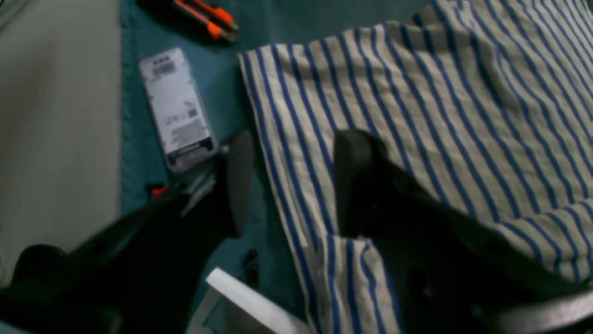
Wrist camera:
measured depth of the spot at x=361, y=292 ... 185 mm
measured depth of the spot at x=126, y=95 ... 269 mm
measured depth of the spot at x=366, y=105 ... 249 mm
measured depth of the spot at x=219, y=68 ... 274 mm
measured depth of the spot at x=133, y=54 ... 282 mm
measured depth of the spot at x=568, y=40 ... 253 mm
